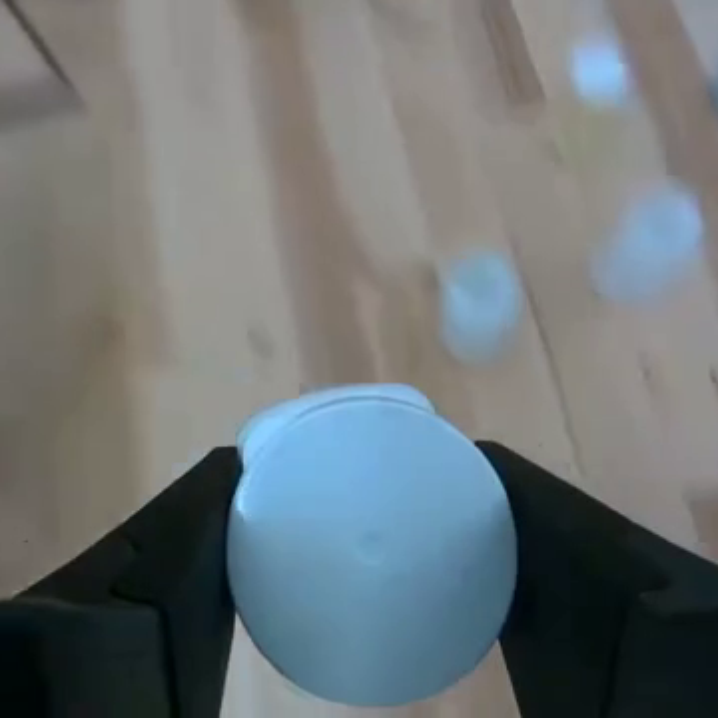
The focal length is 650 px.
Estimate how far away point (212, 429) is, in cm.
35.1
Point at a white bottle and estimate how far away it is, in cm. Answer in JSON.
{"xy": [649, 256], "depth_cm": 29.5}
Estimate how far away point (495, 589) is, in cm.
8.5
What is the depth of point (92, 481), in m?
0.351
